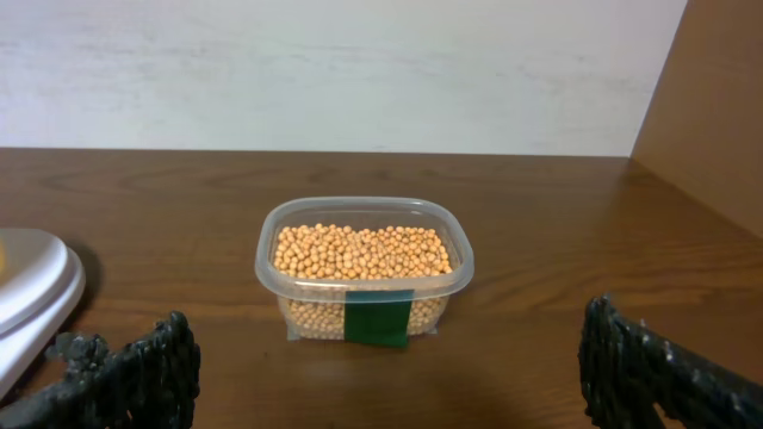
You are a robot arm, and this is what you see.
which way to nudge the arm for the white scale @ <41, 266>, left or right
Left.
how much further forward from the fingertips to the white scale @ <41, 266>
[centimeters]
17.7 centimeters.
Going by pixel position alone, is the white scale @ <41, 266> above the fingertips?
Yes.
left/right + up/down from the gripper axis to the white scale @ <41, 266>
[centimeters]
26.1 centimeters to the left, then 8.9 centimeters down.
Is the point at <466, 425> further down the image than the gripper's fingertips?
Yes.
